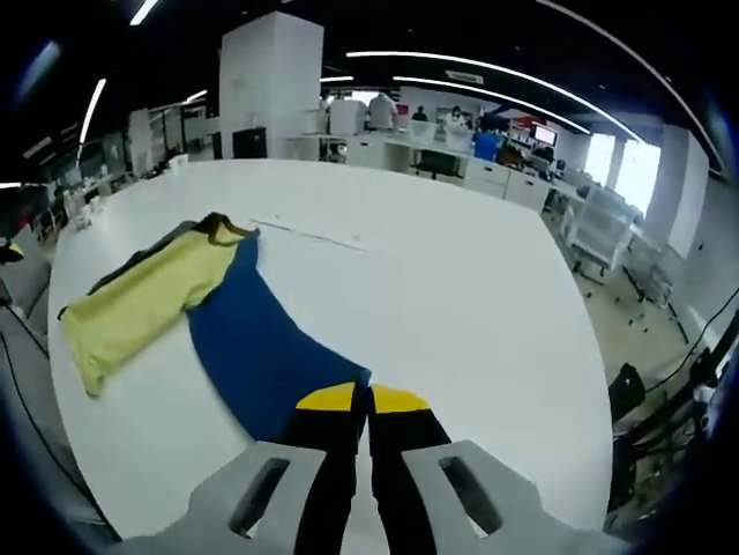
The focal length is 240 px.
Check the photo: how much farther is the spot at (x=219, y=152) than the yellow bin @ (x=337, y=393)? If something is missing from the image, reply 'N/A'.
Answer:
N/A
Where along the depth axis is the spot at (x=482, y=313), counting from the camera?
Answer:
approx. 30.9 cm
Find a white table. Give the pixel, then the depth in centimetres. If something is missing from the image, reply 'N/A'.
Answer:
(x=463, y=301), 32.8 cm
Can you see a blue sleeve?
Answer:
yes
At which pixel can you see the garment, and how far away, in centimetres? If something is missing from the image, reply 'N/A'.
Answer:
(x=174, y=301), 26.8 cm
